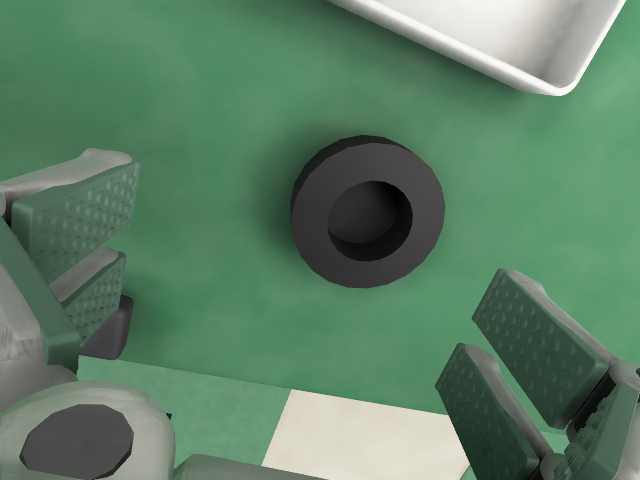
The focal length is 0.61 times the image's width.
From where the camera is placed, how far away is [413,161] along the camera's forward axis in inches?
8.53

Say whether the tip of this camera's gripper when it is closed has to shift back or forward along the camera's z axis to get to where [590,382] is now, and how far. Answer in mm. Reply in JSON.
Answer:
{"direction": "back", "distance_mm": 41}

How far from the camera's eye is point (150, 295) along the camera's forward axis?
263 mm

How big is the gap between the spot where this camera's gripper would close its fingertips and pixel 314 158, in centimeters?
11.8

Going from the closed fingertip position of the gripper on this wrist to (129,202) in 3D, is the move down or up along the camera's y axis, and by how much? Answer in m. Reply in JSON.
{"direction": "up", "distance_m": 0.026}

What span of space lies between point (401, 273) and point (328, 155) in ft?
0.284

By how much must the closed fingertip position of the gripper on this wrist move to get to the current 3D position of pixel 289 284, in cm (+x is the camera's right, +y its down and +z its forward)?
(-1.7, 1.5, 14.3)

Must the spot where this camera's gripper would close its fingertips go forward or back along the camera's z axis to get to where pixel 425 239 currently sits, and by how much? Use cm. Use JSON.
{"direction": "forward", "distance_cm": 10.9}

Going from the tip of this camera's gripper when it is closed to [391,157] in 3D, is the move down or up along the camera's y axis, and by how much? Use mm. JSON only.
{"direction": "up", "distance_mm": 60}

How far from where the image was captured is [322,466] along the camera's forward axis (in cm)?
152.3

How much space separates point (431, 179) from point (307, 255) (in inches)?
3.25

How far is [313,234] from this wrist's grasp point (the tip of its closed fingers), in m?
0.101

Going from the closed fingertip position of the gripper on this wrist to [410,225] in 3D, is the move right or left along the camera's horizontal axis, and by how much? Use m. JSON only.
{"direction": "right", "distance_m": 0.057}

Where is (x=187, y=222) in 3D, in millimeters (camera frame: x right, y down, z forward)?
(-82, -11, 245)

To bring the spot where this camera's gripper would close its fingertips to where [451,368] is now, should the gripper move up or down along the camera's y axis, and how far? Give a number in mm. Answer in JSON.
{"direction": "down", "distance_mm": 29}

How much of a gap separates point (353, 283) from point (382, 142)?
0.282ft

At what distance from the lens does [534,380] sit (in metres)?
0.100

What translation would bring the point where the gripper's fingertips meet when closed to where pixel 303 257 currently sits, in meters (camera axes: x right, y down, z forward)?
(-0.005, -0.005, 0.106)

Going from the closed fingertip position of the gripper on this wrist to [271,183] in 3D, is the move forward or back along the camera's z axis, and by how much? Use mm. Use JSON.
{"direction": "forward", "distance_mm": 112}

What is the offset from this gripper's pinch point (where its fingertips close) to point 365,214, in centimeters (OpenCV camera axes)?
(3.3, -3.1, 12.5)
